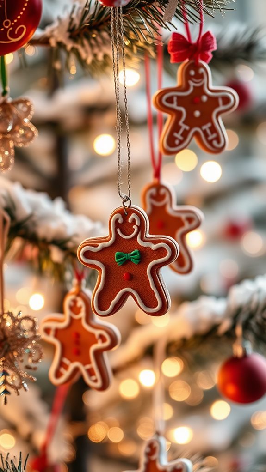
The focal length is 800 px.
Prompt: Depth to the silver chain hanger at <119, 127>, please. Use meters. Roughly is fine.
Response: 0.59 m

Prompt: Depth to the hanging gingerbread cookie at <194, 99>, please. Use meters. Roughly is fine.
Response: 0.69 m

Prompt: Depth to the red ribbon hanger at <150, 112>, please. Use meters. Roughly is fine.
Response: 0.76 m

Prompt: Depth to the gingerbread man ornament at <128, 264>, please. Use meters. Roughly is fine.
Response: 0.60 m

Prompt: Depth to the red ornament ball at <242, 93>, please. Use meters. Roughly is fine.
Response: 1.06 m

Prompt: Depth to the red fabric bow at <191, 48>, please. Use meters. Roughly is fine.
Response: 0.67 m

